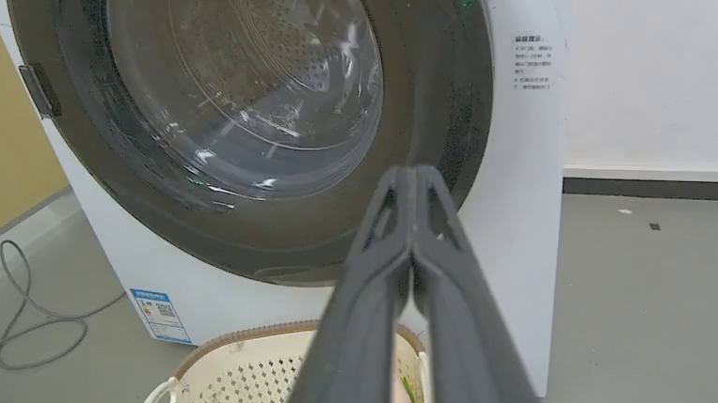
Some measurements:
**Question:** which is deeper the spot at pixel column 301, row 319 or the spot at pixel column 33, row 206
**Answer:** The spot at pixel column 33, row 206

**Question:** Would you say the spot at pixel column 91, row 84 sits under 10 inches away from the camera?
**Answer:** No

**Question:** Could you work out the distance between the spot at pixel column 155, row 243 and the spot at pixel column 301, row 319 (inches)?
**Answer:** About 8.7 inches

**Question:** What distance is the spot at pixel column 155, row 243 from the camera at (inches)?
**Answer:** About 25.8 inches

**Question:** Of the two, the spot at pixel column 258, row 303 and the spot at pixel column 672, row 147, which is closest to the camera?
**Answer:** The spot at pixel column 258, row 303

